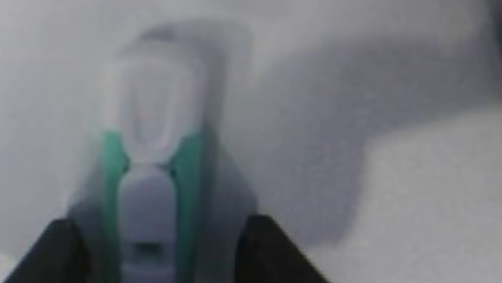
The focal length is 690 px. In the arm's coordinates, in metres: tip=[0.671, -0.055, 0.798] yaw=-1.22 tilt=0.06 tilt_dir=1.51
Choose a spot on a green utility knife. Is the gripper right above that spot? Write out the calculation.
Green utility knife: pixel (156, 78)
Where the gripper would land: (154, 238)
Gap right in the picture ≈ 0.000 m
Gap up in the picture ≈ 0.033 m
Picture right, in the arm's axes = (cos(yaw), sin(yaw)) = (cos(-1.22), sin(-1.22)) = (0.344, -0.939)
Picture up, in the arm's axes = (-sin(yaw), cos(yaw)) = (0.939, 0.344)
Move = gap right × picture right + gap up × picture up = 0.000 × (0.344, -0.939) + 0.033 × (0.939, 0.344) = (0.031, 0.011) m
Goal = tip + move = (0.671, -0.055) + (0.031, 0.011) = (0.702, -0.044) m
Length of the move = √(0.031² + 0.011²) = 0.033 m
Lined up (within 0.02 m)? 0.033 ≥ 0.02, so no
